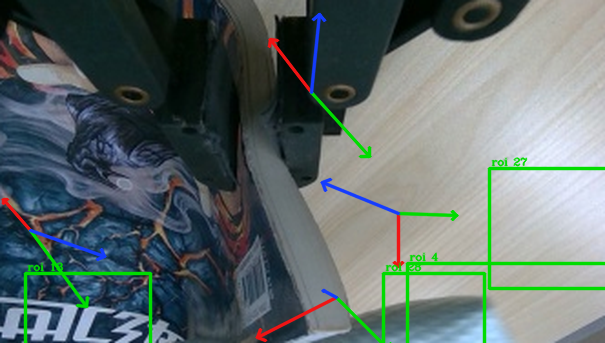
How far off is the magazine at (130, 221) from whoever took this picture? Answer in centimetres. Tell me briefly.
Approximately 19.5 centimetres.
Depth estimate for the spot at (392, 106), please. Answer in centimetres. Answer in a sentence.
The camera is 19.1 centimetres from the spot at (392, 106).
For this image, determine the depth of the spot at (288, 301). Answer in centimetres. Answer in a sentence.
I'd say 7.8 centimetres.
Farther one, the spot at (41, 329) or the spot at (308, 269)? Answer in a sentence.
The spot at (41, 329), it's more distant.
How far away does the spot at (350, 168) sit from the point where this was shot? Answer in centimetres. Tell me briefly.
Roughly 21.1 centimetres from the viewpoint.
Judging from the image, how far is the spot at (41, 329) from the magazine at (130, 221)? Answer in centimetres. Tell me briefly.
Estimated: 9.9 centimetres.
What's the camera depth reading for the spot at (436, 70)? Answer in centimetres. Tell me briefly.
About 18.3 centimetres.
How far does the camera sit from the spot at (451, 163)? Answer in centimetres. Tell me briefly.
22.3 centimetres or so.
